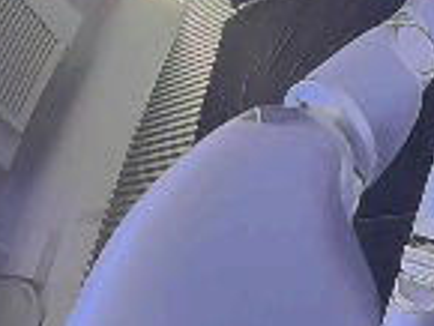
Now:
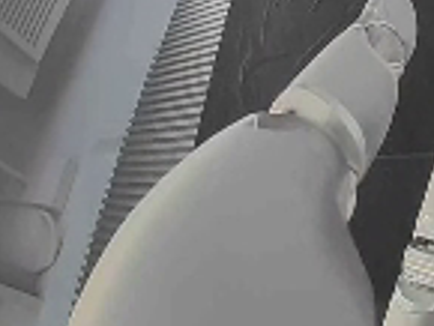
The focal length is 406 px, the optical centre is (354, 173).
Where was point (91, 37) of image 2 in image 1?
[73, 109]
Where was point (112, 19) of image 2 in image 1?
[94, 91]
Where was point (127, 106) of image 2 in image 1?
[109, 178]
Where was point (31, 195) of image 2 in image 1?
[13, 268]
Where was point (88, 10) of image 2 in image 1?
[70, 82]
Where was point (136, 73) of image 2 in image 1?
[118, 145]
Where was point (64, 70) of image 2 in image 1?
[47, 141]
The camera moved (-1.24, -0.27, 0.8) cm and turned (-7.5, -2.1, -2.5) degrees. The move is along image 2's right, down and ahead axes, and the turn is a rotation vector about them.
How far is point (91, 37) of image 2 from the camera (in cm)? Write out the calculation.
Match in image 1: (73, 109)
Lens distortion: too large to triangulate
Estimated depth ≈ 152.2 cm
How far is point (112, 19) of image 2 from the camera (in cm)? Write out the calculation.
Match in image 1: (94, 91)
Lens distortion: too large to triangulate
Estimated depth ≈ 160.6 cm
